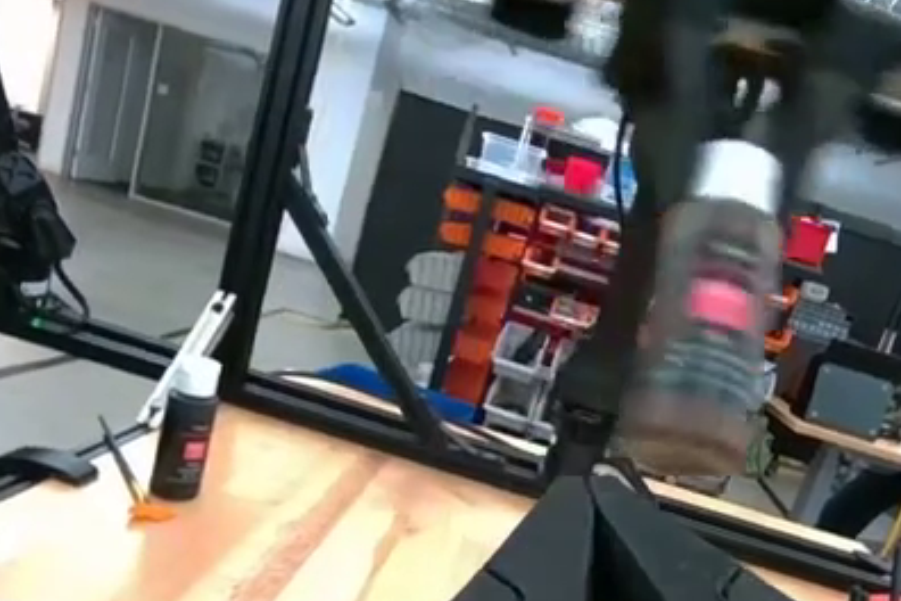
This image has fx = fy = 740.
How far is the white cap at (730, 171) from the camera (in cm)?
21.8
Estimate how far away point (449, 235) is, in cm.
257.1
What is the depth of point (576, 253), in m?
2.212
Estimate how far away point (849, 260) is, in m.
3.611
